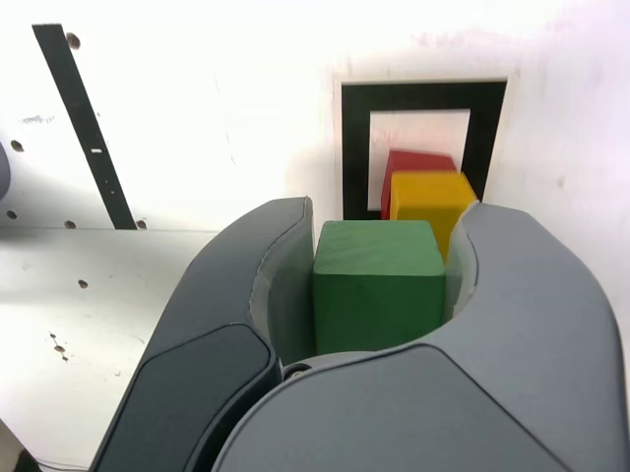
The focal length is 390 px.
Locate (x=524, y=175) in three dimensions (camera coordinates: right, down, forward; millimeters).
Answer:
(142, -41, 255)

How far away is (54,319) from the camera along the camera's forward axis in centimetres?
39.2

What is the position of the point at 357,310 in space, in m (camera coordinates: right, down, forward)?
(0.014, 0.022, 0.114)

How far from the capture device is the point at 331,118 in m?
0.248

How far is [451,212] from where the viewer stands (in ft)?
0.618

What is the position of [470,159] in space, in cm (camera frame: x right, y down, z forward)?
(10.4, -5.1, 25.3)

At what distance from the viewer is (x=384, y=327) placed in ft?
0.379

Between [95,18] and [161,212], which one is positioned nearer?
[95,18]

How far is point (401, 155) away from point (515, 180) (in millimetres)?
81

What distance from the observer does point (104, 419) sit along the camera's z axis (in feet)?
1.628

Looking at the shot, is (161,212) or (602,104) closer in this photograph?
(602,104)

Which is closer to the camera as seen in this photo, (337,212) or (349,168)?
(349,168)

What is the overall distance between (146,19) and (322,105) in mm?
116

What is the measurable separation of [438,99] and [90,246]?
0.302 metres

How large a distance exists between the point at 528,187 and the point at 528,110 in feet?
0.175

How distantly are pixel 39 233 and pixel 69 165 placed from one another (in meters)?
0.084

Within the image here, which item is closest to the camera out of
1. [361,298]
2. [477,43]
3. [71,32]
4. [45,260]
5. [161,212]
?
[361,298]

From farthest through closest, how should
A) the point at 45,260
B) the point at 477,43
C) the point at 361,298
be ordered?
1. the point at 45,260
2. the point at 477,43
3. the point at 361,298

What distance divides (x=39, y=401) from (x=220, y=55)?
50.5 centimetres

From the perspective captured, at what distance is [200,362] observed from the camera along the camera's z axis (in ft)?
0.225

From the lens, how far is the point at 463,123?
0.789 ft

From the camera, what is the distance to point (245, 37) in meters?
0.227

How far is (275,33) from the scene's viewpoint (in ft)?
0.734
